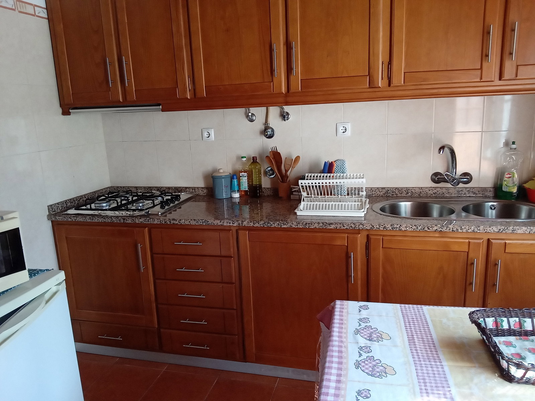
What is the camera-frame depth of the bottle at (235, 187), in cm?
247.0
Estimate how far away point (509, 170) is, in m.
2.04
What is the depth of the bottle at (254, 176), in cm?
243.7
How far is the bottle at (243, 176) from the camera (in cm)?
245.9
